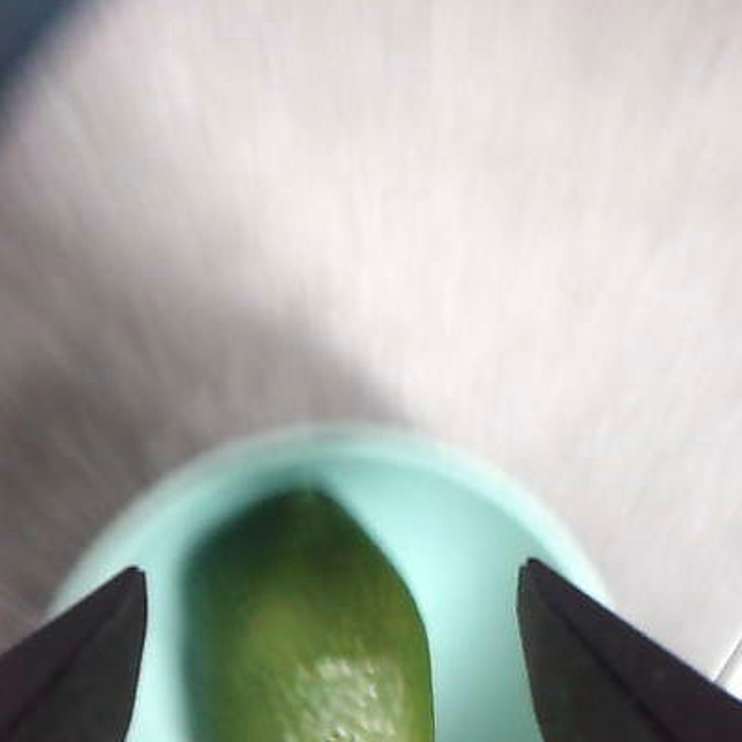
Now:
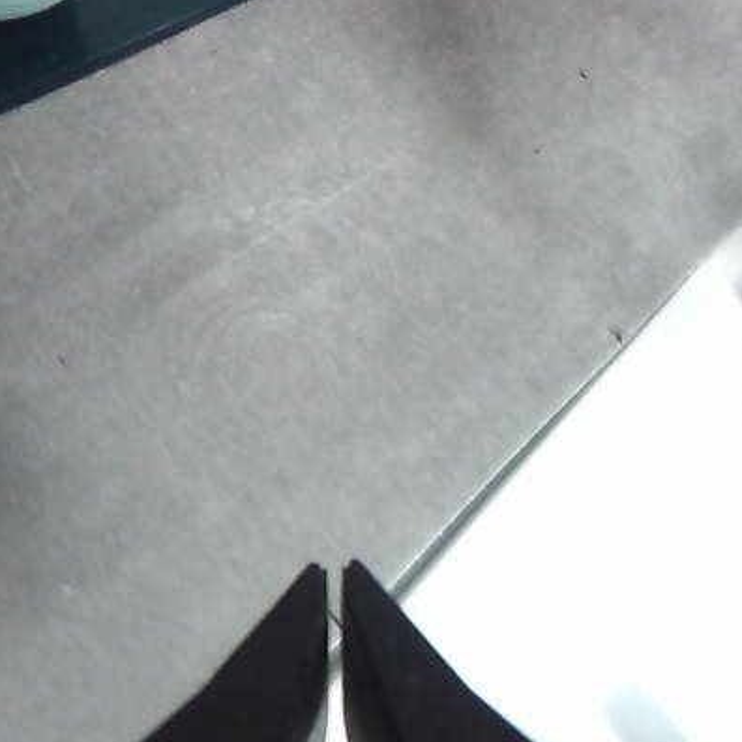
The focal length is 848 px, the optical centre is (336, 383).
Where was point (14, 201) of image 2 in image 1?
out of view
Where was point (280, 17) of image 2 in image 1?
[194, 1]
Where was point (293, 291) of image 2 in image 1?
hidden
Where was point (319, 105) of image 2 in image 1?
[293, 150]
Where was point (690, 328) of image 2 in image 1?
out of view
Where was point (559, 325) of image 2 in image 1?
out of view
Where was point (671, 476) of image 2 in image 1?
out of view
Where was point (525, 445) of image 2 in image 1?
[735, 645]
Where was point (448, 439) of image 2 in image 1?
hidden
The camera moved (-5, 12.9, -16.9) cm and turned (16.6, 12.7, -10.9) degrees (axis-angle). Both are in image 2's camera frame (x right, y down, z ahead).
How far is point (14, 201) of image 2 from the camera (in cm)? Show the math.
In image 1: out of view, so can't triangulate
Depth ≈ 32.1 cm
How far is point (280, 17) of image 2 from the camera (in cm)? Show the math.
In image 1: (194, 1)
Lens distortion: small
With the camera's turn undone = (194, 1) rotated by (-16.6, -12.7, 10.9) degrees = (63, 220)
Parallax in x = 63 − 280 = -217 px
Pixels from centre = 63 − 336 = -273 px
Depth = (focal length × move right − pixels from centre × move ahead) ÷ parallax = (848 × (-5) − (-273) × (-16.9)) ÷ (-217) = (-4240 − 4613.7) ÷ (-217) = -8853.7 ÷ (-217) = 40.8 cm
